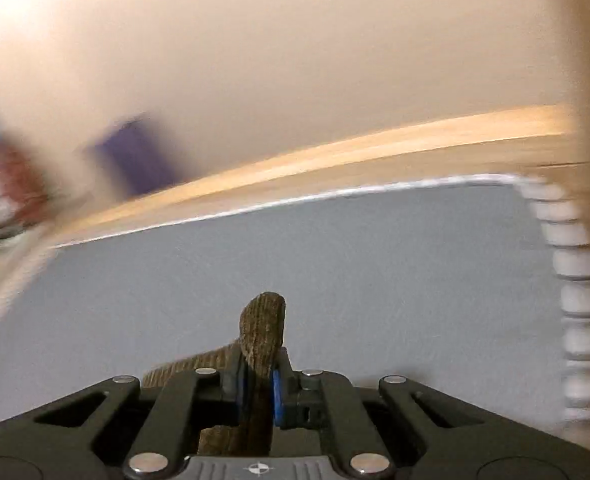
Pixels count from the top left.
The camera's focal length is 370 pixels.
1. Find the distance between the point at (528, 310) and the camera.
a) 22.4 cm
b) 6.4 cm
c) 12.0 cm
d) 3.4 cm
a)
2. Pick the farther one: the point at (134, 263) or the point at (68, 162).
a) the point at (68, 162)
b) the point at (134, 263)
a)
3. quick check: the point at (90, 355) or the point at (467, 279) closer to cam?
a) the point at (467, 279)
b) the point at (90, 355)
a)
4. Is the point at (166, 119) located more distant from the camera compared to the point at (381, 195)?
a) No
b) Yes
b)
